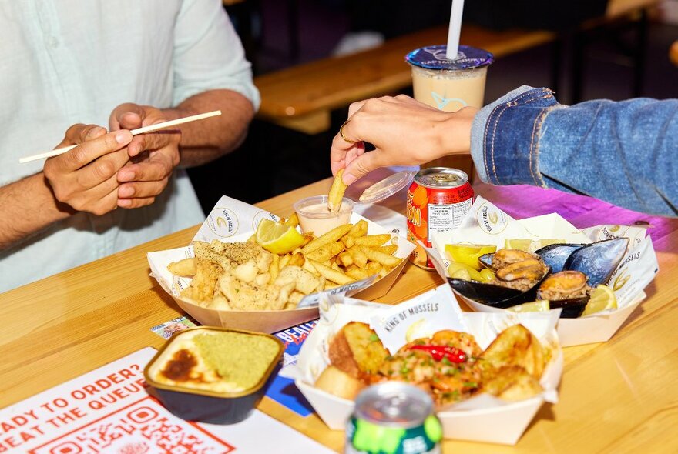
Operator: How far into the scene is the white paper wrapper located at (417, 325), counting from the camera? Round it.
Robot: ~1.1 m
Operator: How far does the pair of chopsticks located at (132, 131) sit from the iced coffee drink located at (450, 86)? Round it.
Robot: ~0.4 m
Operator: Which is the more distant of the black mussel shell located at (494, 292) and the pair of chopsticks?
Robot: the pair of chopsticks
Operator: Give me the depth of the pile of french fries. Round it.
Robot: ~1.2 m
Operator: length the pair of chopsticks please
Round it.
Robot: ~0.2 m
